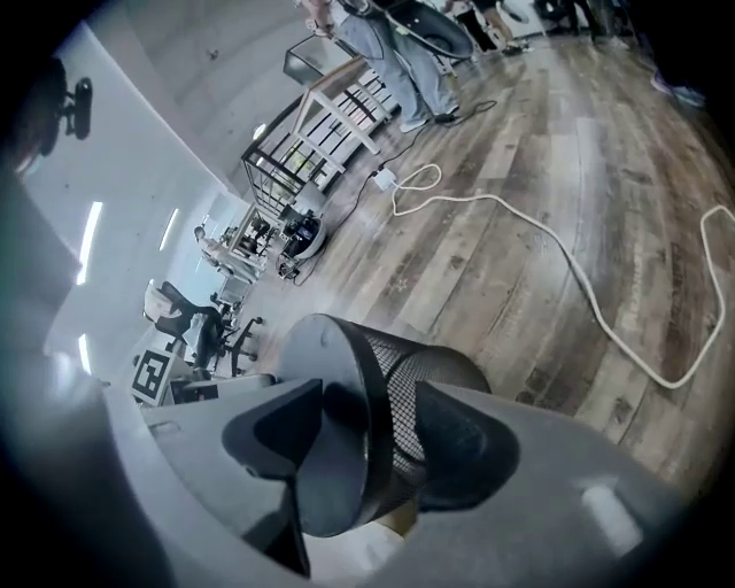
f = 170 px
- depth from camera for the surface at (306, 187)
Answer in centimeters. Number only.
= 157.5
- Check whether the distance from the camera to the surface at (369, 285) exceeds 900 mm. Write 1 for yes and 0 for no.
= 0
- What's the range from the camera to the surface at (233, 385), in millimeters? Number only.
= 146
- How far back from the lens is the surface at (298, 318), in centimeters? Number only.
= 89.8
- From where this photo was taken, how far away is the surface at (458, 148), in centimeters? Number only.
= 55.3
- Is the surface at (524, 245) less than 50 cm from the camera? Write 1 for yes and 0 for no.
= 1
